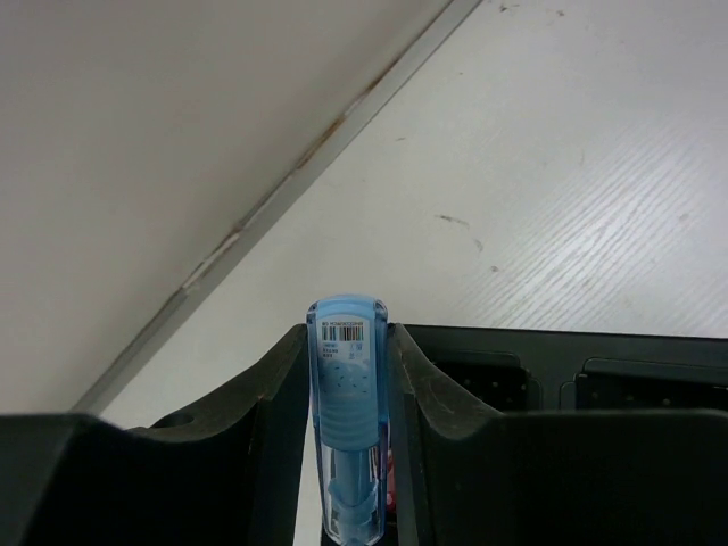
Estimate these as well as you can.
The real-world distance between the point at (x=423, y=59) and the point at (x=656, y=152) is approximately 7.9 in.
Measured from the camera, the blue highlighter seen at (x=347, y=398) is 5.4 in away.
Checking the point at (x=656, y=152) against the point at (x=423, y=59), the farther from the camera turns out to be the point at (x=423, y=59).
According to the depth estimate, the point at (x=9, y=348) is 14.5 in from the camera.
